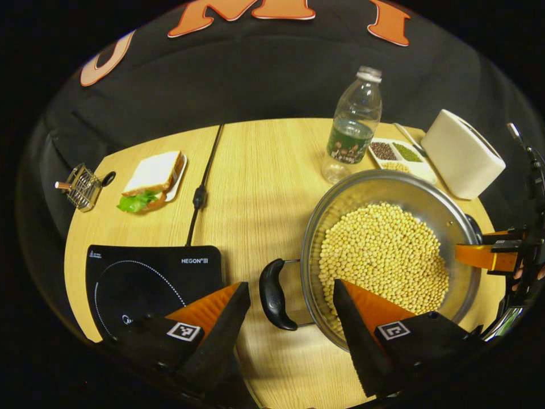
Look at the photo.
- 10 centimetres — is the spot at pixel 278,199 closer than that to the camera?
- No.
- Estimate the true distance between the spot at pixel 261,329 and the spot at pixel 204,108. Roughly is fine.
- 52 centimetres.
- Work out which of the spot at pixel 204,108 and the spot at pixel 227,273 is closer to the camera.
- The spot at pixel 227,273.
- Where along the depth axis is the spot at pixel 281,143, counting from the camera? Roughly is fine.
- 35 centimetres.
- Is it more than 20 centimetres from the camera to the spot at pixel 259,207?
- Yes.
